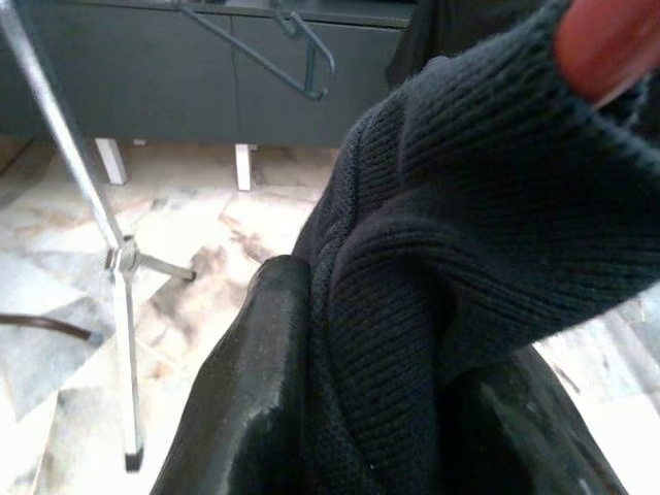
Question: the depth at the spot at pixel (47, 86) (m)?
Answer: 0.448

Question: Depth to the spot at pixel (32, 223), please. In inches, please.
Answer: 41.2

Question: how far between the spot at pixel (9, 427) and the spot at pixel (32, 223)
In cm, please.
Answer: 53.6

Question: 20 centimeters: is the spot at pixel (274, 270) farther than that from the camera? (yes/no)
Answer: No.

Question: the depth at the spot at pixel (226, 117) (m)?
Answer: 0.986

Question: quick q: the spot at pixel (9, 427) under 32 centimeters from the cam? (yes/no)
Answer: No.

